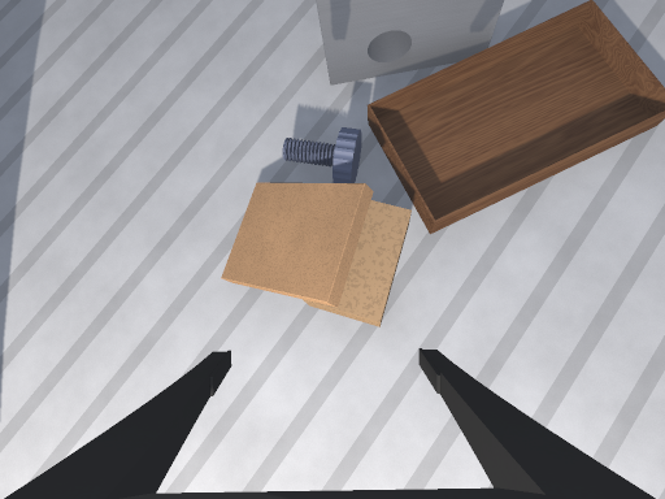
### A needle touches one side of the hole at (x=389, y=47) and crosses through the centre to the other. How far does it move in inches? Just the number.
1.5

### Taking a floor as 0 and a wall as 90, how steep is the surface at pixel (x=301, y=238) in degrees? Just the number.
30

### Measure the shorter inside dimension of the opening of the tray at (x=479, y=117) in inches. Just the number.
4.5

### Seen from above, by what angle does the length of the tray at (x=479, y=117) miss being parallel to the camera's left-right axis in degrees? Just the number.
25

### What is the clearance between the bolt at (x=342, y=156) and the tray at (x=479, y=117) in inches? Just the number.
0.6

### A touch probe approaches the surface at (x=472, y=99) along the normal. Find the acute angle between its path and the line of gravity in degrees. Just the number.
0

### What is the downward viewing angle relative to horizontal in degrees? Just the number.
74

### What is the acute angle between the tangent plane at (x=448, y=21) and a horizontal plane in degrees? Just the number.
90

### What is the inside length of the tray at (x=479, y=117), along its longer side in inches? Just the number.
8.3

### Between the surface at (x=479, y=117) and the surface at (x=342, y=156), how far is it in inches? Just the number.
5.4

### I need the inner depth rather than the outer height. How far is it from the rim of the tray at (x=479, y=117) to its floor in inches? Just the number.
1.1

